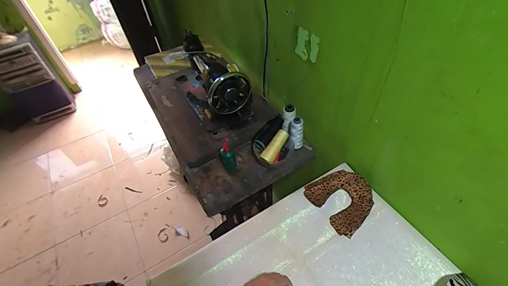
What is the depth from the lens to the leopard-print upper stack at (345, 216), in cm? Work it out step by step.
Opposite edges: (306, 185), (352, 236)
Real size across the view ≈ 18.6 cm
Size in the image = sqrt((352 - 306)^2 + (236 - 185)^2) = 69 px
Focal length ≈ 260 px
Depth = focal length * real size / size in the image = 260 * 18.6 / 69 = 70.1 cm
